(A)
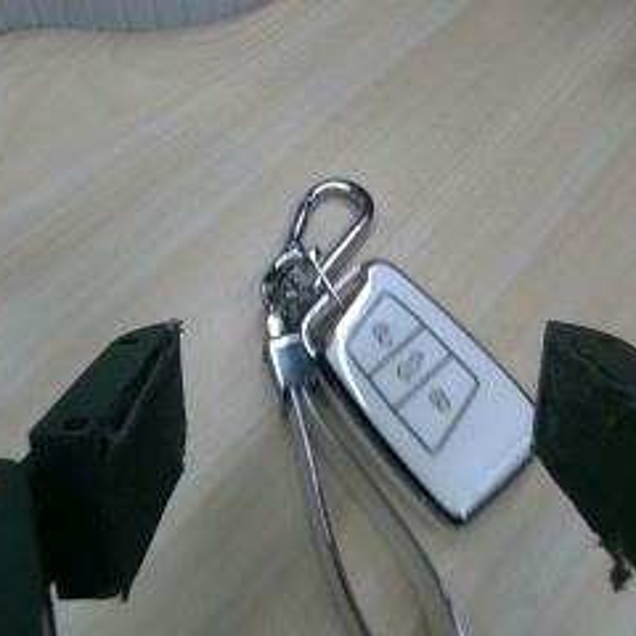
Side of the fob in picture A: right.
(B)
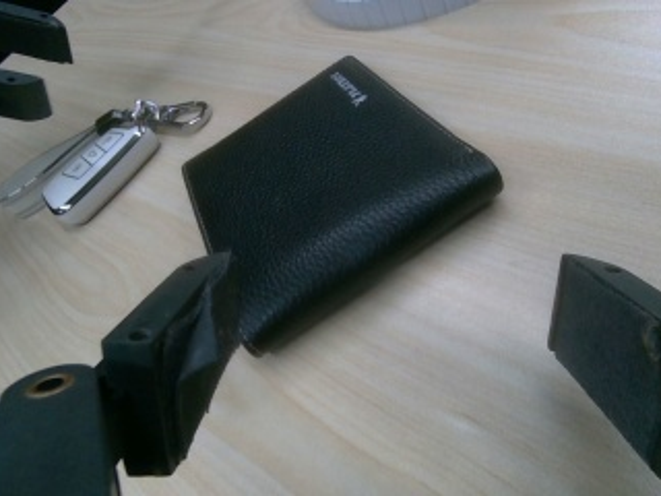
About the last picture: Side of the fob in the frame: left.
